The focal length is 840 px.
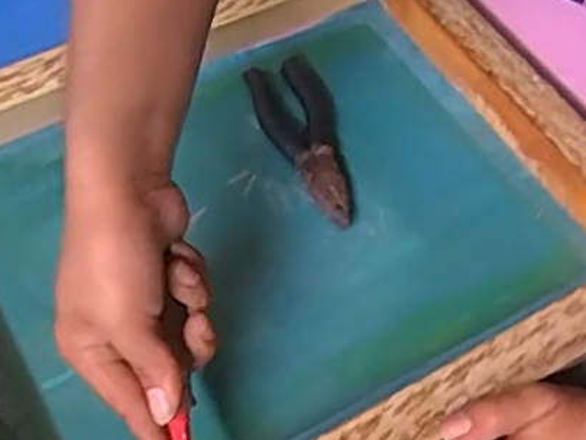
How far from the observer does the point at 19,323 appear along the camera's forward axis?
0.528 m

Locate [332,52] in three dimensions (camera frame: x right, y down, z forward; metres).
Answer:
(0.030, -0.127, 0.657)

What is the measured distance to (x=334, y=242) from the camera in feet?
1.862

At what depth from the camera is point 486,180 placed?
613mm

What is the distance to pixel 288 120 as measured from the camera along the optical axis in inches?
24.52

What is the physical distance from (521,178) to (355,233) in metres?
0.132

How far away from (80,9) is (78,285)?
0.142 metres

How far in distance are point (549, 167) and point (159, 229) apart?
293 mm

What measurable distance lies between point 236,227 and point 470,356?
17.6 cm

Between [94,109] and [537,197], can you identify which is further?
[537,197]

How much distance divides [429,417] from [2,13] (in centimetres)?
49.8

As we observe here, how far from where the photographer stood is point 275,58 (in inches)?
25.47

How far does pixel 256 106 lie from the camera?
62.6 centimetres

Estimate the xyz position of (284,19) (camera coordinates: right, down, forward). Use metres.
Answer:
(-0.007, -0.151, 0.651)

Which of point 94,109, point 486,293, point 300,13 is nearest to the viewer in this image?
point 94,109

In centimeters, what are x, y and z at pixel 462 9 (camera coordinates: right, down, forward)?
(12.7, -15.7, 64.8)

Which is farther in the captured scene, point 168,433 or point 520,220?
point 520,220

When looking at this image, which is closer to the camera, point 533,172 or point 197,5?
point 197,5

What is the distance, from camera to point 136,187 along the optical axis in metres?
0.425

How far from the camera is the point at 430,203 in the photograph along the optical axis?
0.601 m

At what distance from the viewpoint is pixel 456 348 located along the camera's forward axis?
53.2 cm

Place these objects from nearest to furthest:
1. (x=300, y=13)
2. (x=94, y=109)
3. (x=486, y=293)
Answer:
1. (x=94, y=109)
2. (x=486, y=293)
3. (x=300, y=13)

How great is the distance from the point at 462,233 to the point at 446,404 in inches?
6.02
